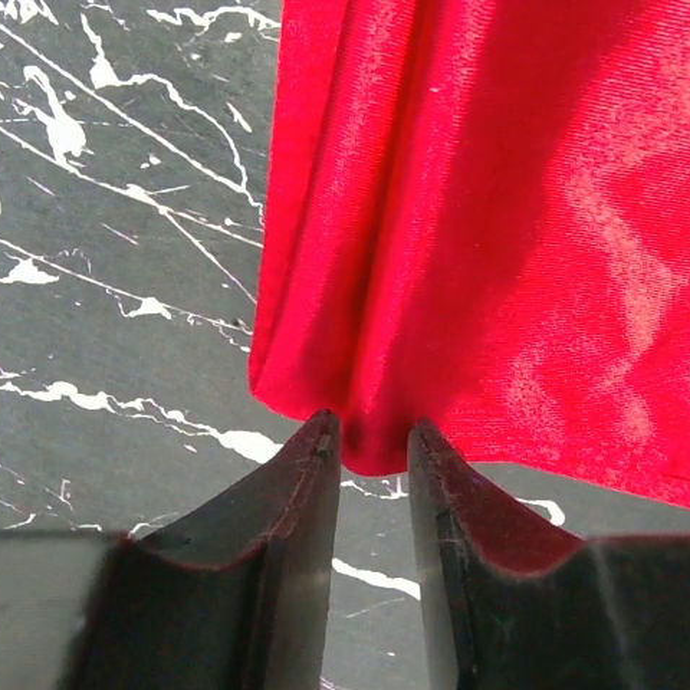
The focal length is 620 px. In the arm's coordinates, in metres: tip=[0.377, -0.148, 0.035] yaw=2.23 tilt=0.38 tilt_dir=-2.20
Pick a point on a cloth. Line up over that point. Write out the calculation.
Cloth: pixel (636, 209)
Going straight down, the gripper lands at: (371, 421)
Error right in the image ≈ 0.055 m
Error up in the image ≈ 0.051 m
Image right, in the arm's axes = (cos(yaw), sin(yaw)) = (cos(2.23), sin(2.23)) = (-0.612, 0.790)
Image up, in the arm's axes = (-sin(yaw), cos(yaw)) = (-0.790, -0.612)
Move = error right * image right + error up * image up = 0.055 * (-0.612, 0.790) + 0.051 * (-0.790, -0.612) = (-0.074, 0.012) m
Target = tip + move = (0.377, -0.148) + (-0.074, 0.012) = (0.303, -0.136) m
Distance to move = sqrt((-0.074)^2 + 0.012^2) = 0.075 m
Lined up to begin with (within 0.02 m)? 0.075 >= 0.02, so no
